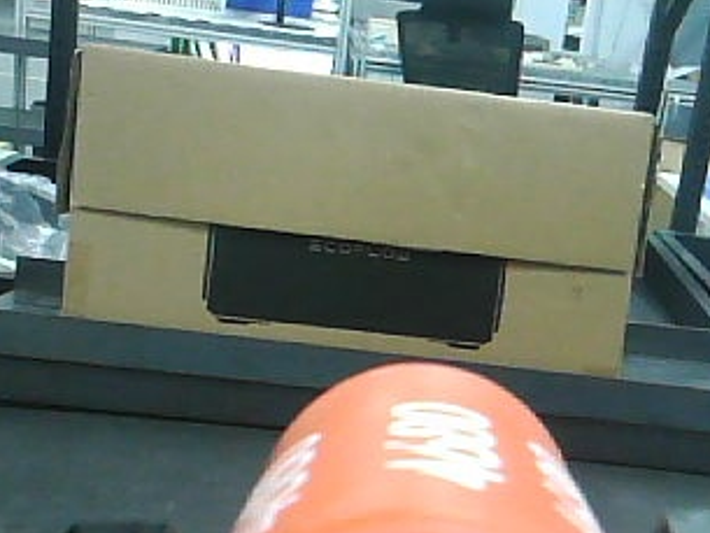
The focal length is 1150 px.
Could you estimate how far the spot at pixel 604,450 is from the camera? Round it. Write numbers in words.

Ninety-five centimetres

Could you estimate how far the spot at pixel 352,350 is from the camera? Round it. Write numbers in words.

Ninety-three centimetres

Could you estimate how far the spot at pixel 136,368 is from the camera? Round it. Write numbers in words.

Ninety-two centimetres

Could you estimate how far the spot at pixel 534,499 is from the camera? Round it. Write numbers in words.

Eleven centimetres

Could you estimate how far the spot at pixel 175,224 is from the camera? Round it. Write numbers in words.

Ninety-two centimetres

